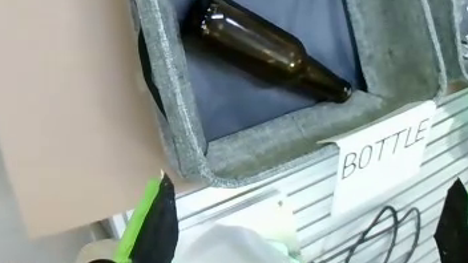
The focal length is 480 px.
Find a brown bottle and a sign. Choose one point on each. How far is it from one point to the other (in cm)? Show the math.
Brown bottle: at (233, 32), depth ~ 43.2 cm
Sign: at (380, 157), depth ~ 46.9 cm
Difference in the image plane ~ 18.7 cm
Depth difference = 46.9 - 43.2 = 3.7 cm
Straight-line distance = sqrt(difference in the image plane**2 + depth difference**2) = sqrt(18.7**2 + 3.7**2) = 19.1 cm
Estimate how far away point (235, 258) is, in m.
0.56
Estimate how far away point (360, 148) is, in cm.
44.1
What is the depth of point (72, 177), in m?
0.41
